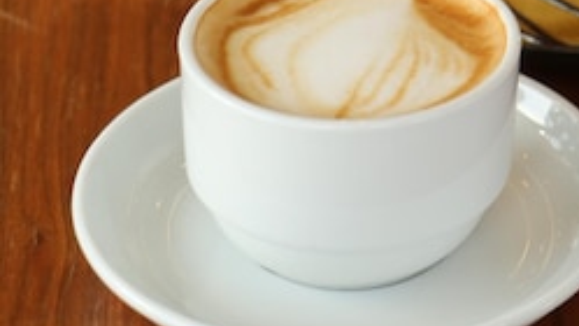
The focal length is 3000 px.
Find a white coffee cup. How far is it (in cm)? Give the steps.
Location: (368, 105)
Opposite edges: (182, 89), (512, 133)
Apparent size = sqrt((512 - 182)**2 + (133 - 89)**2) = 333 px
Actual size ~ 9.6 cm
Depth = focal length * actual size / apparent size = 3000 * 9.6 / 333 = 86.5 cm
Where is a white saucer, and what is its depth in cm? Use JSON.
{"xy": [347, 324], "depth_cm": 86.6}
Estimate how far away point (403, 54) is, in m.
0.874
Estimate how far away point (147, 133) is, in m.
0.915
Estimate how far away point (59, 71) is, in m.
0.990
